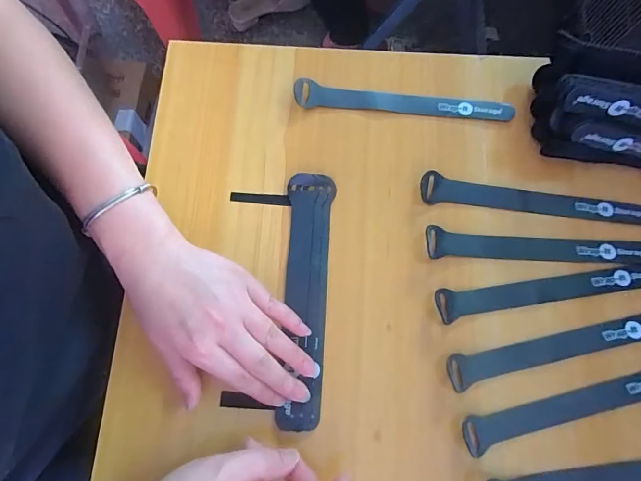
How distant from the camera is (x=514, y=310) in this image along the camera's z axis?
324mm

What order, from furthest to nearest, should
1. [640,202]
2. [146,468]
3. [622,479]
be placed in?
[640,202] → [622,479] → [146,468]

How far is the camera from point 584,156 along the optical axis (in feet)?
1.109

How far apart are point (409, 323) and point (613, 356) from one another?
0.546 ft

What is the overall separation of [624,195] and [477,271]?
0.160 m

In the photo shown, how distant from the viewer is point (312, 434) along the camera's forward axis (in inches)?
11.35

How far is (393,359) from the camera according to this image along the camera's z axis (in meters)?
0.303

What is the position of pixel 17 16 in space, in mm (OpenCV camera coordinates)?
(-208, -154, 256)

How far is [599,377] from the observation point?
0.316 metres

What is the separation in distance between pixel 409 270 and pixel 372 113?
0.480ft

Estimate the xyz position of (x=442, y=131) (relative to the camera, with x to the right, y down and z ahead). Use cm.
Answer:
(11.1, -10.1, 36.1)

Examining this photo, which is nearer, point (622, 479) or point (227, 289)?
point (227, 289)

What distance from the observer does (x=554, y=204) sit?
13.82 inches

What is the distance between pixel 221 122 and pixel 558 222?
30.9cm

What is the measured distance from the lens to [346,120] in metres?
0.351

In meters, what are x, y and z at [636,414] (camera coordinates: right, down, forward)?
(0.245, 0.135, 0.312)

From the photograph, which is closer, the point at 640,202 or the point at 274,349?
the point at 274,349

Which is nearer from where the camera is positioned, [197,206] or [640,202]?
[197,206]

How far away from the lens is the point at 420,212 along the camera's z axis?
13.35 inches

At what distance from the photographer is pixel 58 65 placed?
268 mm

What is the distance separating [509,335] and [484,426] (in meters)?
0.074

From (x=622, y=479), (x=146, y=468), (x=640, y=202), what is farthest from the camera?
(x=640, y=202)

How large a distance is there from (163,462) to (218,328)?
0.347 ft
